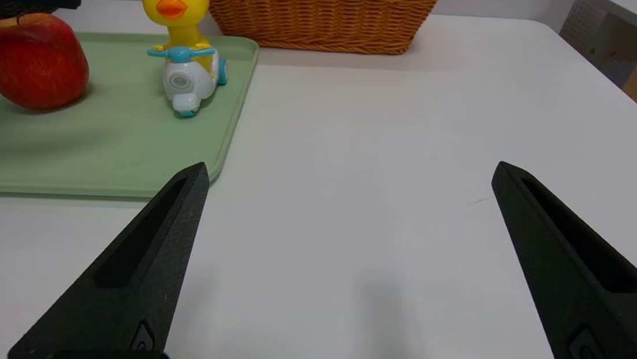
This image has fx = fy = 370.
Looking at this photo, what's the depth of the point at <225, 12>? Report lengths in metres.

It's about 0.423 metres away.

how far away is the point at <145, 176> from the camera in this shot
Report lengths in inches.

Its depth is about 10.8 inches.

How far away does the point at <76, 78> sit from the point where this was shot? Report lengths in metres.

0.333 metres, roughly.

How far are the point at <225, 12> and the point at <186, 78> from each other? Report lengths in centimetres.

About 15.1 centimetres.

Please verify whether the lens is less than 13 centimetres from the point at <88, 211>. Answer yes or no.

No

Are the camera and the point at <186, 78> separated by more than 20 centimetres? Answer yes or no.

Yes

